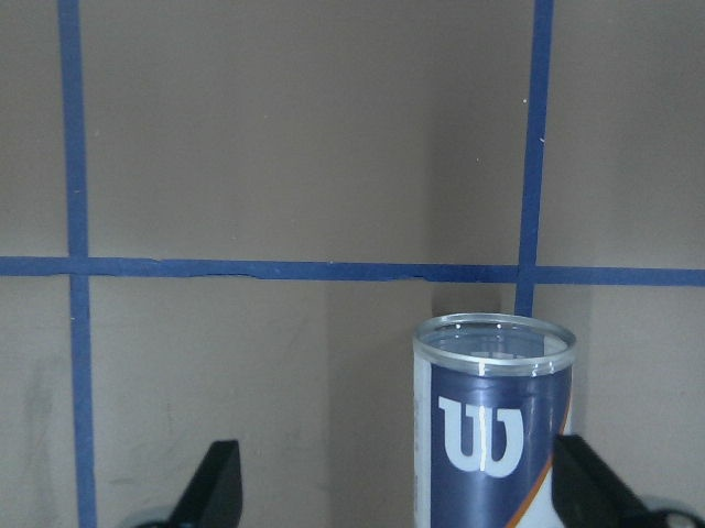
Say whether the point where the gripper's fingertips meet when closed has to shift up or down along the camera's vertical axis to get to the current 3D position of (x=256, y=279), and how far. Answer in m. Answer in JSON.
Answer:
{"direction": "up", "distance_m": 0.050}

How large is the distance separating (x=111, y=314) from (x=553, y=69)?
26.4cm

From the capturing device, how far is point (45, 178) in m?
0.256

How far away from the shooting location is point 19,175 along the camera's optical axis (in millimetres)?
255

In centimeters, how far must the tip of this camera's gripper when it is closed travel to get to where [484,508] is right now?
8.5

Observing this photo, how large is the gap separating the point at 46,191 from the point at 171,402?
125 millimetres

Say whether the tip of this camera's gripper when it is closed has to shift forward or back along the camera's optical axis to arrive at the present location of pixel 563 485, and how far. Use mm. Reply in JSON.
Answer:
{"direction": "back", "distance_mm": 22}

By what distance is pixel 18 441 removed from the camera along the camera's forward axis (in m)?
0.269

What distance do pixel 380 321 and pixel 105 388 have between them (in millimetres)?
150

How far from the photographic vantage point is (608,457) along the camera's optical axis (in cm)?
29.6

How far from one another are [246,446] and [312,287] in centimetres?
9.5

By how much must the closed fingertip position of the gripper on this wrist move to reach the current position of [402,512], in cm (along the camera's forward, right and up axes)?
(13.0, 1.5, -8.2)

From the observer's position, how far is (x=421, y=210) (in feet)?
0.892

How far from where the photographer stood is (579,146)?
274 mm

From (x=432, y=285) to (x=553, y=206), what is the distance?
7.8 cm

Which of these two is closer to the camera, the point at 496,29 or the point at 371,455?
the point at 496,29

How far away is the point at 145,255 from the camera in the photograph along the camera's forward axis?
26.4 cm

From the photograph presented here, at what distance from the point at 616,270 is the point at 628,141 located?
70 millimetres

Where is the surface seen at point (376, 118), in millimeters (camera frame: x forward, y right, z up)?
(265, 12, 77)

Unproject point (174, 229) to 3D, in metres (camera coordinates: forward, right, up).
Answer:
(0.264, -0.092, 0.019)

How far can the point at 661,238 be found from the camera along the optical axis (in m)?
0.283

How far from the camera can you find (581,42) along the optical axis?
26.8cm

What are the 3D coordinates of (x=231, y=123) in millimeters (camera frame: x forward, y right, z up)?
(260, -62, 72)

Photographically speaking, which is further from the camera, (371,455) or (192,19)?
(371,455)
